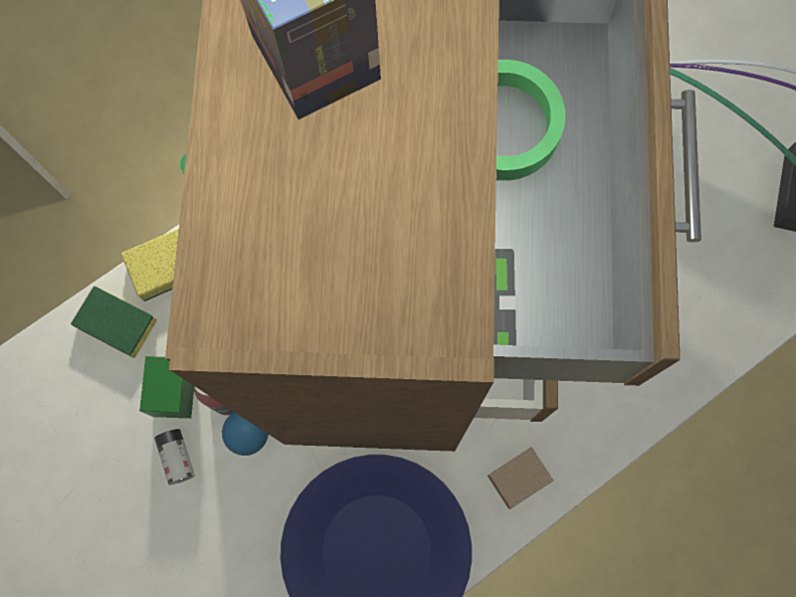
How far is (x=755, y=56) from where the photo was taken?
4.117 feet

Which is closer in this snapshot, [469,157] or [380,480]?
[469,157]

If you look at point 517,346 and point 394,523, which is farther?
point 394,523

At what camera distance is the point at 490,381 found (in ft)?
1.940

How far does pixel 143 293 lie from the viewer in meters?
1.155

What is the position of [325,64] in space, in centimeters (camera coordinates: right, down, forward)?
(-4.7, -15.1, 58.7)

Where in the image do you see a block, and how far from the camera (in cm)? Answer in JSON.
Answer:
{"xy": [164, 391], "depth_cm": 109.1}

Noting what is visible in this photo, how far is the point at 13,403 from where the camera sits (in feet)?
3.780

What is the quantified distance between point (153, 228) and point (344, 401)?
1.373 meters

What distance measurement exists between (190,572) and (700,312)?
71.5 cm

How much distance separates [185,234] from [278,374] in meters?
0.117

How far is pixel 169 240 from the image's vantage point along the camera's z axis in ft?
3.843

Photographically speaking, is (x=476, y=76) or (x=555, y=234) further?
(x=555, y=234)

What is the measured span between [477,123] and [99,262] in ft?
4.906

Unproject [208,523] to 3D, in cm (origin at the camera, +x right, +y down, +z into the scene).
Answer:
(-23.2, 27.5, 111.2)

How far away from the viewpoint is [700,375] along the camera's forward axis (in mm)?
1148

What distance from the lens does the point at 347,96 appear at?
64.3 centimetres

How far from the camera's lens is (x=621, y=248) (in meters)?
0.713

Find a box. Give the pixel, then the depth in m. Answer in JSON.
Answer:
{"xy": [520, 478], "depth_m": 1.093}
